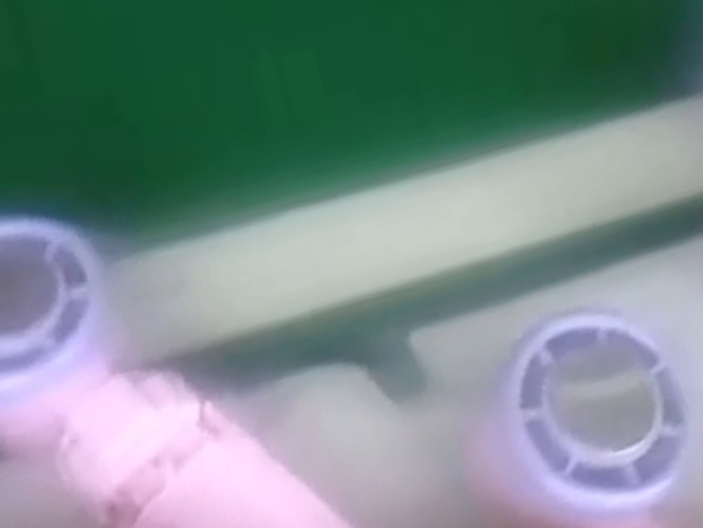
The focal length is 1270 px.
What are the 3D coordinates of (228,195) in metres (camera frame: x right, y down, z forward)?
(-0.085, -0.049, 0.911)

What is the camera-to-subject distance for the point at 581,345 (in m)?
0.346

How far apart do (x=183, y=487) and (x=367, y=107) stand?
0.569 m

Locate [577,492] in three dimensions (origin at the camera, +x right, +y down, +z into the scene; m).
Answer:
(0.059, 0.059, 0.330)

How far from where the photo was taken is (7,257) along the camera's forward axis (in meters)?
0.388

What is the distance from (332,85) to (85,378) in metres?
0.547

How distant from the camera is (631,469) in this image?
33.4 cm

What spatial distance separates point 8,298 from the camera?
0.383 metres

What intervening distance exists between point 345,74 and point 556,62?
5.92 inches

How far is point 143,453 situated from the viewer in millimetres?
385

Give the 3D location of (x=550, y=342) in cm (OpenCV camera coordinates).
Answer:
(5.4, 2.1, 34.6)

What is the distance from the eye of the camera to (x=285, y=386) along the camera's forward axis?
40.6 centimetres

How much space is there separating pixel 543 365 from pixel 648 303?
0.300 feet

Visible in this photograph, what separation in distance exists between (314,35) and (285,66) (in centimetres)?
3.0

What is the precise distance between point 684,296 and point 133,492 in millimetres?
184

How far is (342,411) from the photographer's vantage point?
1.311 ft

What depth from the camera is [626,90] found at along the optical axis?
854 mm

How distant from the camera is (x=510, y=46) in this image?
0.892 metres
